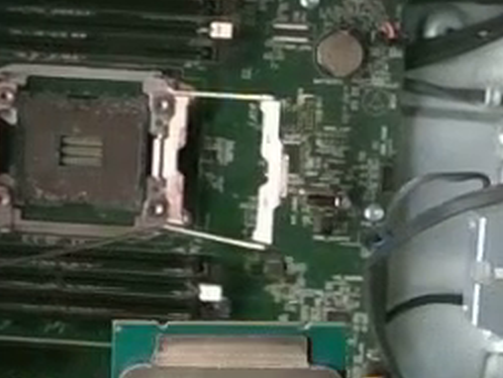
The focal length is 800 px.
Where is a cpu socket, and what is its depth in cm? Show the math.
Pixel: (83, 140)
Edges: (76, 67), (76, 235)
Span in the image = 235 - 67 = 168 px
Actual span: about 7.7 cm
Distance from the camera = focal length * actual span / span in the image = 800 * 7.7 / 168 = 36.7 cm
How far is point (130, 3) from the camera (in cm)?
36.3
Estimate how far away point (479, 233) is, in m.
0.286
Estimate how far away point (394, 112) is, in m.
0.367
